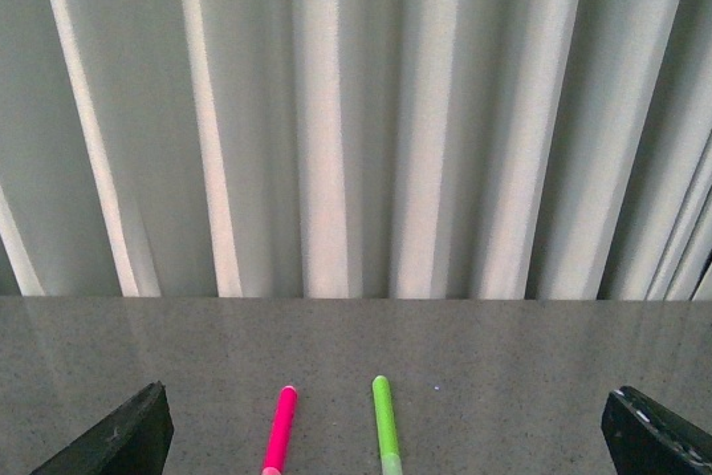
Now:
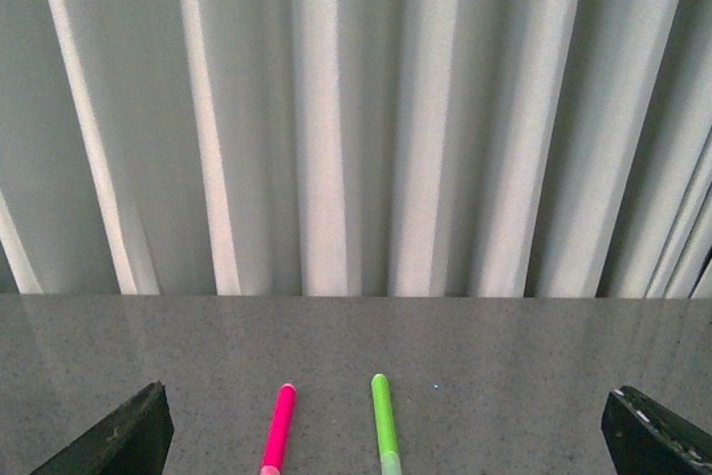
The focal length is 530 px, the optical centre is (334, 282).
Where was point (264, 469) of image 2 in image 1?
[265, 470]
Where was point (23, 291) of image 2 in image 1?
[25, 293]
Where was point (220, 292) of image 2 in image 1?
[222, 294]
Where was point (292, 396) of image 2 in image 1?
[293, 397]
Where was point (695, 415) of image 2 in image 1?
[696, 417]
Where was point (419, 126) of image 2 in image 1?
[420, 129]
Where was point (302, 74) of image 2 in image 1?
[304, 77]
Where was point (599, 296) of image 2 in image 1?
[600, 298]
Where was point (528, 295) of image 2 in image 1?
[529, 297]
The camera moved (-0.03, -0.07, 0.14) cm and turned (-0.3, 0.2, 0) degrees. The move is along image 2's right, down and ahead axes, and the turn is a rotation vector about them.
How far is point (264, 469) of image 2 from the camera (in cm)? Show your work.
Match in image 1: (265, 470)
Lens distortion: small
Corrected for the turn = (265, 470) rotated by (0.3, -0.2, 0) degrees = (263, 467)
Disparity in y = 467 − 469 = -2 px, too small to triangulate
Estimated depth ≈ 41.3 cm
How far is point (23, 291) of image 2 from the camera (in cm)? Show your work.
Match in image 1: (25, 293)
Lens distortion: small
Corrected for the turn = (25, 293) rotated by (0.3, -0.2, 0) degrees = (23, 290)
Disparity in y = 290 − 291 = -1 px, too small to triangulate
Estimated depth ≈ 68.4 cm
